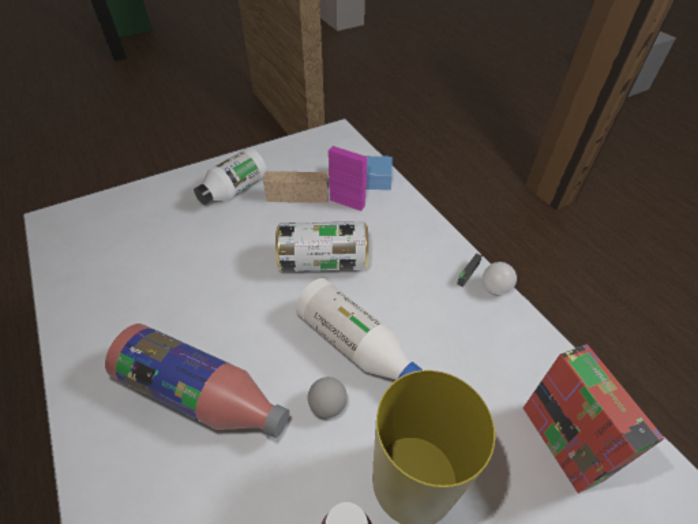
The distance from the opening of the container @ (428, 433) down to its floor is 0.14 meters.
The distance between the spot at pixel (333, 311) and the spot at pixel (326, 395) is 0.10 meters.
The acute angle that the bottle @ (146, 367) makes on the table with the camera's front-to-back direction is 66 degrees.
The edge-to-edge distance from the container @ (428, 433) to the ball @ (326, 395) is 0.05 meters.
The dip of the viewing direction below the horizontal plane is 49 degrees.
